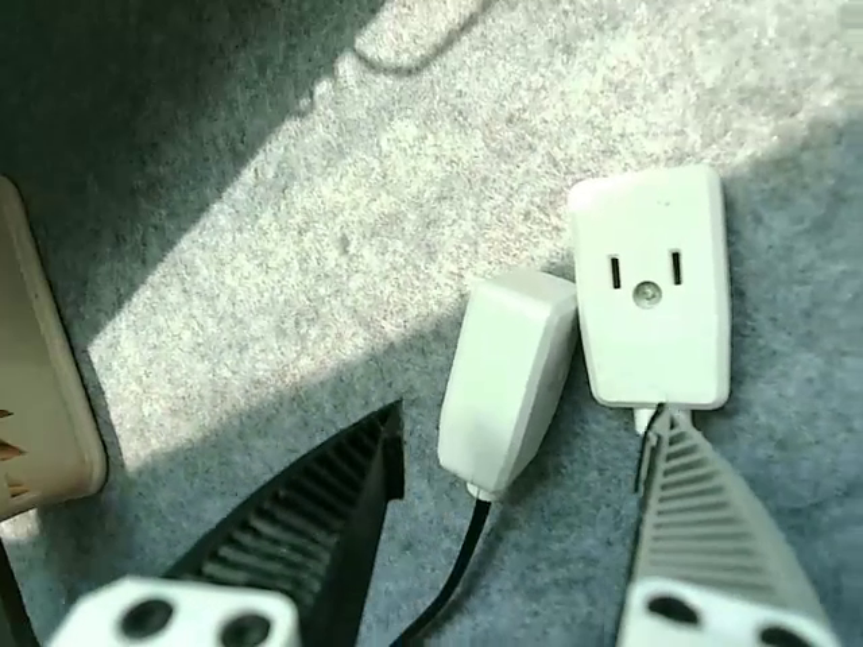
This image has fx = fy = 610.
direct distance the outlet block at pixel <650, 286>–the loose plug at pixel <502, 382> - 3.9 cm
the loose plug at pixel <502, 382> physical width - 2.8 cm
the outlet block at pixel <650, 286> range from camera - 12.7 cm
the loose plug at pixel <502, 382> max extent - 5.9 cm
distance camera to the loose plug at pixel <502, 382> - 14.2 cm
